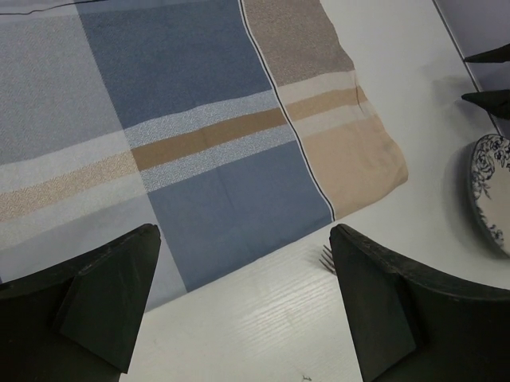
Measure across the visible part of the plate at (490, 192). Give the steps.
Physical span ≈ 18.1 cm
Opposite edges: (489, 134), (489, 239)
Apparent span = 239 − 134 = 105 px
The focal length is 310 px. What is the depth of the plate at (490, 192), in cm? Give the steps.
Depth = focal length × physical span / apparent span = 310 × 18.1 / 105 = 53.4 cm
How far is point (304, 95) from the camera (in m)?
0.444
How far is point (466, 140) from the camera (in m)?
0.538
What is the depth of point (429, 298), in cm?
6.6
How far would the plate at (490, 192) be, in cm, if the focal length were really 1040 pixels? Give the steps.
Depth = focal length × physical span / apparent span = 1040 × 18.1 / 105 = 179.3 cm
